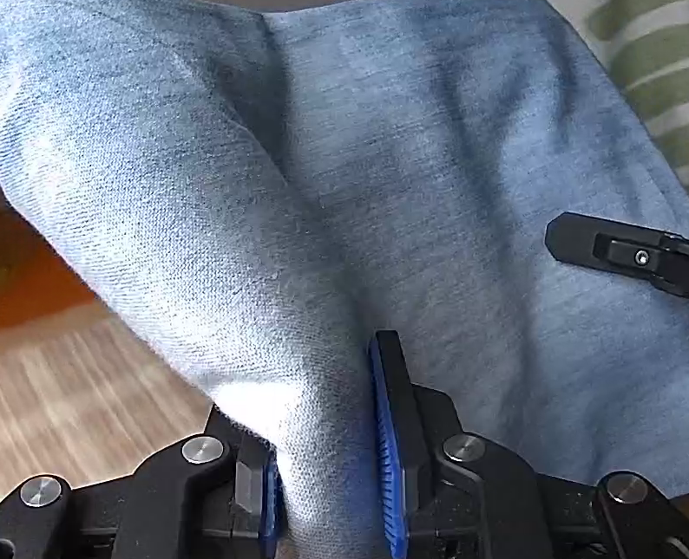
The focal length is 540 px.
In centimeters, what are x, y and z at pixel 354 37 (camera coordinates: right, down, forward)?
(0.3, -7.7, 15.9)

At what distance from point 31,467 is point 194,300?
175 millimetres

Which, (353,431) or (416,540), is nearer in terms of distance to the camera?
(416,540)

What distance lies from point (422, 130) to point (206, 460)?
119 millimetres

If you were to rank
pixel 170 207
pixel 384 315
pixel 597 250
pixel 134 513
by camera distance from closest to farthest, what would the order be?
pixel 134 513, pixel 170 207, pixel 384 315, pixel 597 250

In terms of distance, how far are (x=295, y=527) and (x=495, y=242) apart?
0.107 meters

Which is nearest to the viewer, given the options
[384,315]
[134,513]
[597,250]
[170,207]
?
[134,513]

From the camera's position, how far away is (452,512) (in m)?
0.070

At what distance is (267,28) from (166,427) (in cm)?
18.3

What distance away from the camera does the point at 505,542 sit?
2.31 inches

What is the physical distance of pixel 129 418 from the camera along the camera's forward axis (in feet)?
0.763

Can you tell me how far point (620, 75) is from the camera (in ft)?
1.196

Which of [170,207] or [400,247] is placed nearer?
[170,207]

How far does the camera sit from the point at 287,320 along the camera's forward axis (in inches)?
3.47

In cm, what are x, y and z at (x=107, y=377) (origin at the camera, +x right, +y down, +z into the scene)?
(-11.5, 5.1, 24.1)

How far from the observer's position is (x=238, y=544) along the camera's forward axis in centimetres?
6.8

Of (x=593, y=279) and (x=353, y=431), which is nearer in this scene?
(x=353, y=431)

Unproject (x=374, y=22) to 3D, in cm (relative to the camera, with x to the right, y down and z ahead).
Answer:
(1.0, -8.6, 16.4)

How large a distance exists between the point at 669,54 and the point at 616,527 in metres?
0.412

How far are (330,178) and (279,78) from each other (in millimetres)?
34

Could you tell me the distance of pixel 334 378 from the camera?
0.089 meters

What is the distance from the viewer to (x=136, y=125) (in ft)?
0.281

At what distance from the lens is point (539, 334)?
15.4 centimetres
